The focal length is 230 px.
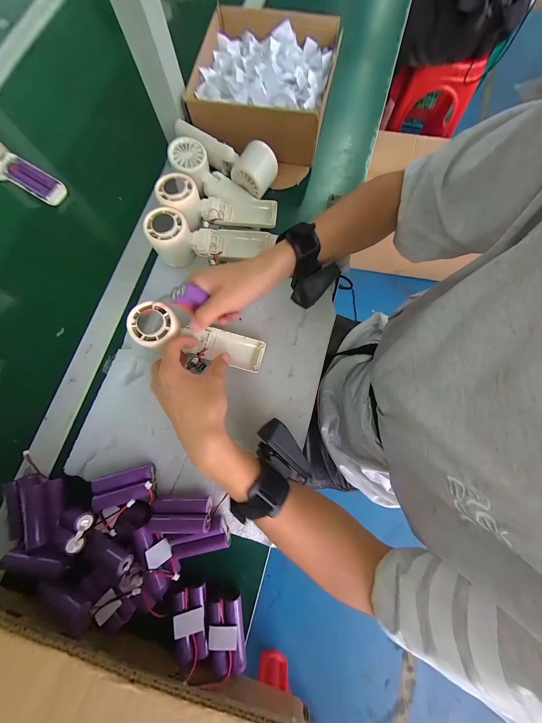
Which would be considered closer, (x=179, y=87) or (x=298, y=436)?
(x=298, y=436)

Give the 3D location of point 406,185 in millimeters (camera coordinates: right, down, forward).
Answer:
(156, -202, 264)

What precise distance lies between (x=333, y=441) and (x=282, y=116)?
1.738ft

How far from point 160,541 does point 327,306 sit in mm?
362

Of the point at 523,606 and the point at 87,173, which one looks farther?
the point at 87,173

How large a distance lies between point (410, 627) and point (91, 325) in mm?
481

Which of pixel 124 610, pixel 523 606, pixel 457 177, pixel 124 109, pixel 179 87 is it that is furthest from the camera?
pixel 124 109

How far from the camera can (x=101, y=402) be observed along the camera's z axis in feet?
1.02

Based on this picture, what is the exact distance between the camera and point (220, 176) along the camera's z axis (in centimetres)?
34.9

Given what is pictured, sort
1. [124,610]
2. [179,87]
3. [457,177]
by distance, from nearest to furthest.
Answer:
1. [457,177]
2. [124,610]
3. [179,87]

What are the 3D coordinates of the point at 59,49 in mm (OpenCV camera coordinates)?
(-365, -539, 396)

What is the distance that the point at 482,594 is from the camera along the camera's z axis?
155mm

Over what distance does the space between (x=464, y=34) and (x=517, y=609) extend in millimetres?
1482

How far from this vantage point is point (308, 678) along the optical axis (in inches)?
31.34

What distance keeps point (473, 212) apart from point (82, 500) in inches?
21.14

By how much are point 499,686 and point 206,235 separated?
1.557 feet

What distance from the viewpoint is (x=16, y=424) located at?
0.48m

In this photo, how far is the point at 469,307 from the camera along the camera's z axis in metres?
0.21

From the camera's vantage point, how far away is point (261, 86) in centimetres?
34.0

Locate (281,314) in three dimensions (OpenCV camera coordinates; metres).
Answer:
(0.015, -0.068, 0.330)

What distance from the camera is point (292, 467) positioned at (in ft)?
0.81

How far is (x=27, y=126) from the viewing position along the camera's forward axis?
48.7 cm

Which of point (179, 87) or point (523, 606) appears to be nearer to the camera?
point (523, 606)
